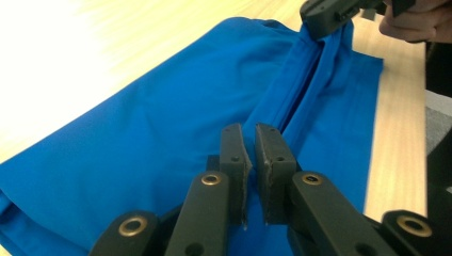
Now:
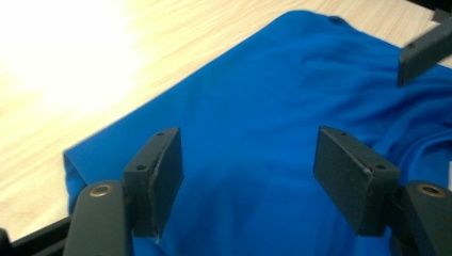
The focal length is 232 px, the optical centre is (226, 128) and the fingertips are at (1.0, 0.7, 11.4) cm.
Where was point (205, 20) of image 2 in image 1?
[147, 34]
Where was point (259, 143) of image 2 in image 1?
[193, 143]
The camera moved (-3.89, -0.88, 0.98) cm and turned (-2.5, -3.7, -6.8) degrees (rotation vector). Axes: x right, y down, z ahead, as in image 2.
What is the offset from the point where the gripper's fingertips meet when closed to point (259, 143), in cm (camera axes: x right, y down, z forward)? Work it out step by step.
Same point in image 1: (193, 143)
Lens distortion: small
Without the rotation = (193, 143) rotated by (2.5, 3.7, 6.8) degrees = (207, 130)
Disparity in x = 207 - 259 = -52 px
Pixels from centre = 207 - 226 = -19 px
Depth = (focal length × move right - pixels from centre × move ahead) / disparity = (232 × (-3.89) - (-19) × 0.98) / (-52) = (-902.48 - (-18.62)) / (-52) = -883.86 / (-52) = 17.0 cm
Right of the camera = (x - centre x) × depth / focal length = (259 - 226) × 17.0 / 232 = 2.4 cm
Down from the camera = (y - centre y) × depth / focal length = (143 - 128) × 17.0 / 232 = 1.1 cm
Offset = (right, down, depth) - fingertips = (2.4, 1.1, 17.0) - (1.0, 0.7, 11.4) = (1.4, 0.4, 5.6) cm
If I closed now, would that point be between the fingertips? no
